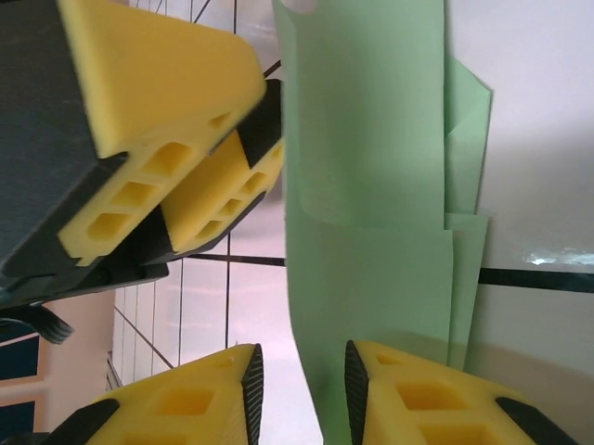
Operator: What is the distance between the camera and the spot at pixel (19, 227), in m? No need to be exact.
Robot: Approx. 0.07 m
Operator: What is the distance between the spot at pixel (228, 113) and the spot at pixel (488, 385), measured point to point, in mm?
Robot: Approx. 76 mm
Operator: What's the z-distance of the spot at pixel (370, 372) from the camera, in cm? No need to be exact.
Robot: Approx. 7 cm
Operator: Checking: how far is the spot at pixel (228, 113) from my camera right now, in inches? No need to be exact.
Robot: Approx. 3 in
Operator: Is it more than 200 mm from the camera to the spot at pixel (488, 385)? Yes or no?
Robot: No
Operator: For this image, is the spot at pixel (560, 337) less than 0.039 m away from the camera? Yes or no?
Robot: No
